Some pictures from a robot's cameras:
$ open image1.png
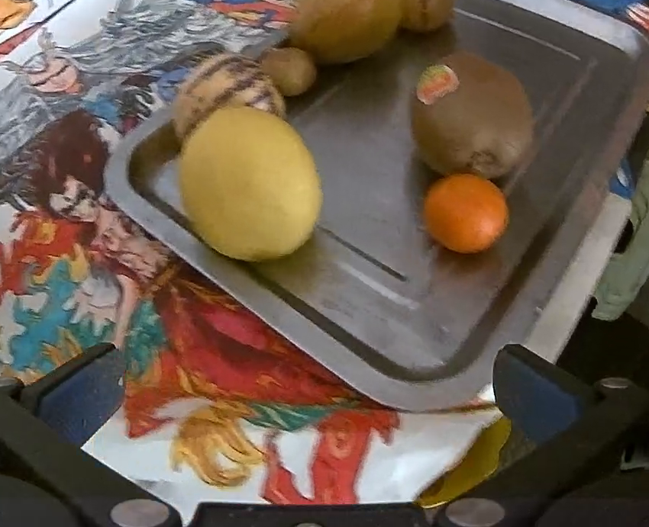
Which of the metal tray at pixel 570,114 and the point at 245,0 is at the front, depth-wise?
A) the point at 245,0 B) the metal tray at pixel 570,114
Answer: B
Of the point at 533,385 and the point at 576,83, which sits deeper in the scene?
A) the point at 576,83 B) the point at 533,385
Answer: A
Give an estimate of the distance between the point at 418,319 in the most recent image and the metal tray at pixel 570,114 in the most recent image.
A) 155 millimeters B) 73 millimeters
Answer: A
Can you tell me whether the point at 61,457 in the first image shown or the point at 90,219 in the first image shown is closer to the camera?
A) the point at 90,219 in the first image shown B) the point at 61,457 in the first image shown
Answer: B
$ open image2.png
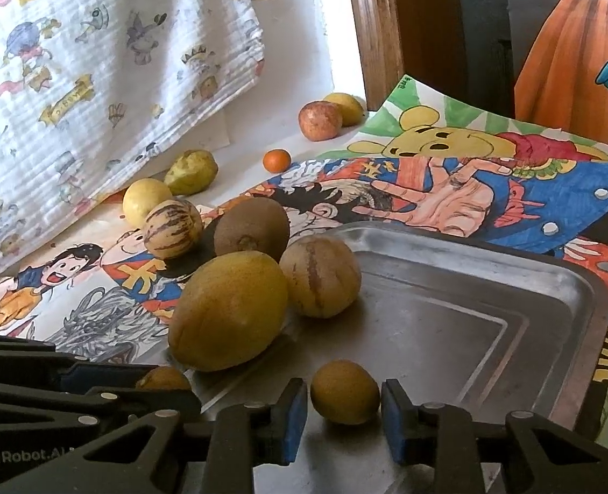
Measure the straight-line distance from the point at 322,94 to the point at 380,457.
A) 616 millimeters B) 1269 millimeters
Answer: A
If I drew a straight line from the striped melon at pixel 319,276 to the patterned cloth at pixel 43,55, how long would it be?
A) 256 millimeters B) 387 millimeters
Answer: B
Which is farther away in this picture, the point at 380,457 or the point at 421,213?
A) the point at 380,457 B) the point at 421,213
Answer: B
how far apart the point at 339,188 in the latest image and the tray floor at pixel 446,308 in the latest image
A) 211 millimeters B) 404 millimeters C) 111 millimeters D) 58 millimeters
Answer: A
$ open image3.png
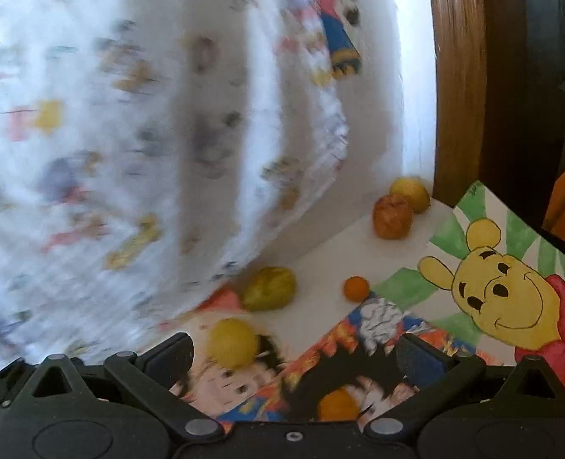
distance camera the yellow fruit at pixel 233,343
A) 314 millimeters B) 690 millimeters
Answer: A
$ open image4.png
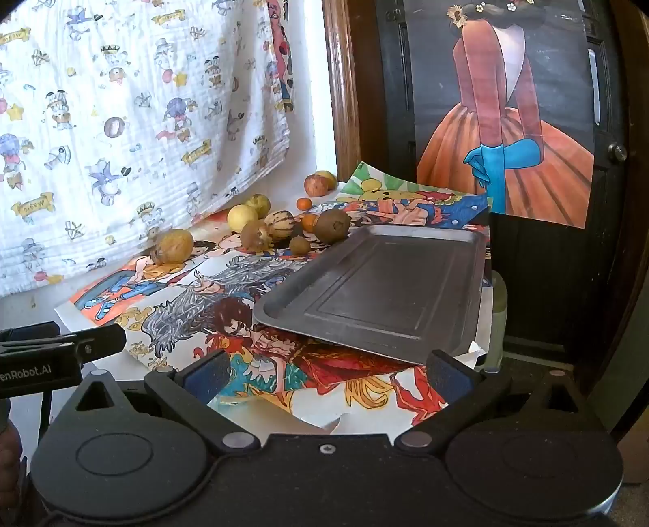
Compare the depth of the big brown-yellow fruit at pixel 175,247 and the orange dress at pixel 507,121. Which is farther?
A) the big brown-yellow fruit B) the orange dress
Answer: B
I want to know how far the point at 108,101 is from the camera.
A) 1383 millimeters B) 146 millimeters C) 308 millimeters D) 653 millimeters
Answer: C
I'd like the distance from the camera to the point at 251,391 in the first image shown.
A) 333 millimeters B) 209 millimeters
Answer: B
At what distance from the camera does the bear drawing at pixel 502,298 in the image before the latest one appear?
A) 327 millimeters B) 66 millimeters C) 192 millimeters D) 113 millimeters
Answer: A
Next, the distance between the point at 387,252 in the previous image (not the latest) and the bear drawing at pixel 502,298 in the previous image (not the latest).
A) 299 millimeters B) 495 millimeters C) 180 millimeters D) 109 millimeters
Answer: C
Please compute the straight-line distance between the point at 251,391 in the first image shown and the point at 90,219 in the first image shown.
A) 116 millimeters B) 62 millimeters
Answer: A
